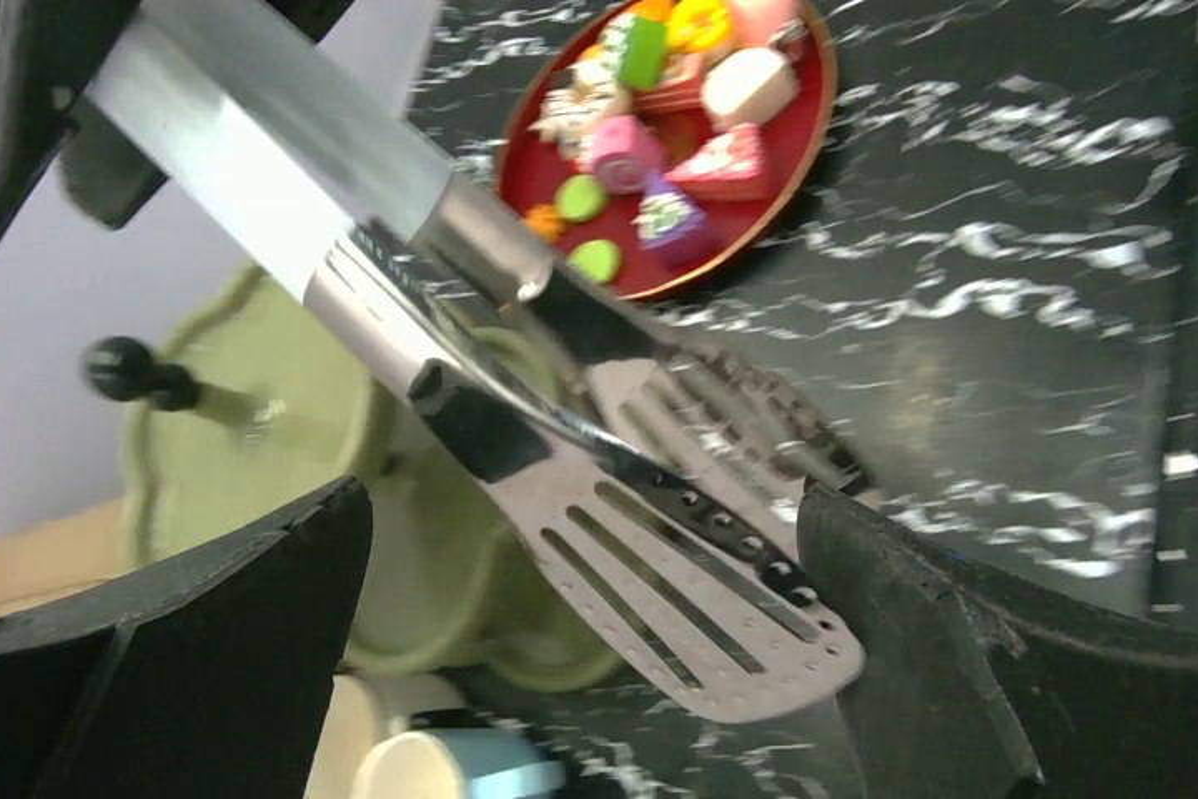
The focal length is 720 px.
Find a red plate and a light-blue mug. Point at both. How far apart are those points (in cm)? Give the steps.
Red plate: at (534, 170), depth ≈ 66.8 cm
Light-blue mug: at (436, 764), depth ≈ 40.3 cm
Gap across the image ≈ 42.2 cm
Depth gap = 66.8 - 40.3 = 26.5 cm
Total distance = sqrt(gap across the image^2 + depth gap^2) = sqrt(42.2^2 + 26.5^2) = 49.8 cm
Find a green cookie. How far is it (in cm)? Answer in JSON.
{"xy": [583, 198], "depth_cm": 61.4}
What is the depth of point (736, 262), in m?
0.533
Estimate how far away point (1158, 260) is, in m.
0.395
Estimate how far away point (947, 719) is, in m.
0.086
